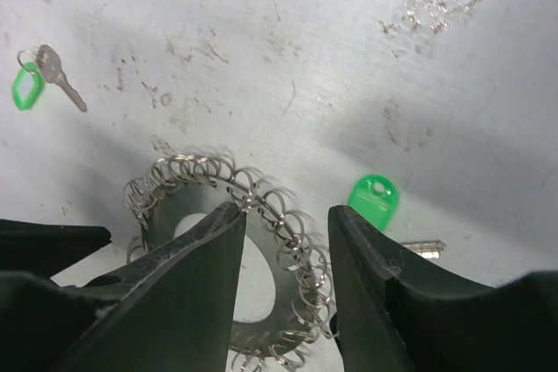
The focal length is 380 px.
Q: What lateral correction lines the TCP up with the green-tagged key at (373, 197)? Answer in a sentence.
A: Measured sideways from the fingers, the position of the green-tagged key at (373, 197) is 0.04 meters right.
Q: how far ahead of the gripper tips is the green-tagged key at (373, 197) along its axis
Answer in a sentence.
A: The forward distance from the fingertips along the gripper's pointing direction to the green-tagged key at (373, 197) is 0.02 meters.
